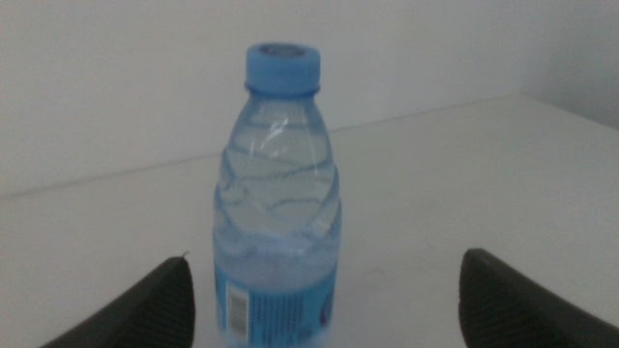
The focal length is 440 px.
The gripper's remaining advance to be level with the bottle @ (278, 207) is seven centimetres.
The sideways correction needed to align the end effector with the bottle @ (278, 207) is two centimetres left.
